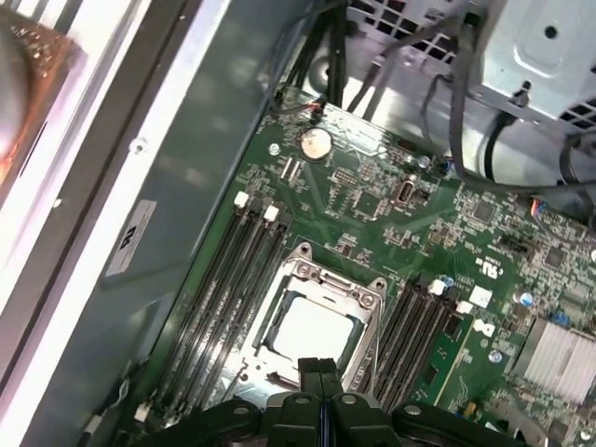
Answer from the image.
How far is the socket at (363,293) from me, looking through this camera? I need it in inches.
9.5 in
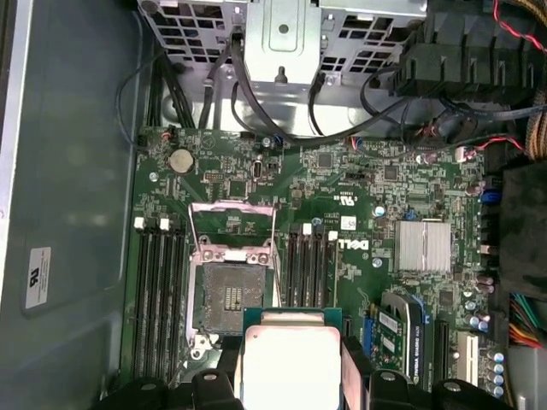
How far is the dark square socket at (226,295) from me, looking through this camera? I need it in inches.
11.1 in
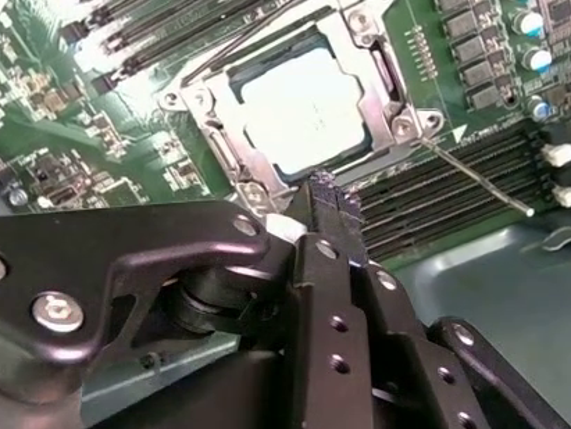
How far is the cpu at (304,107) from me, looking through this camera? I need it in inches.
8.8 in
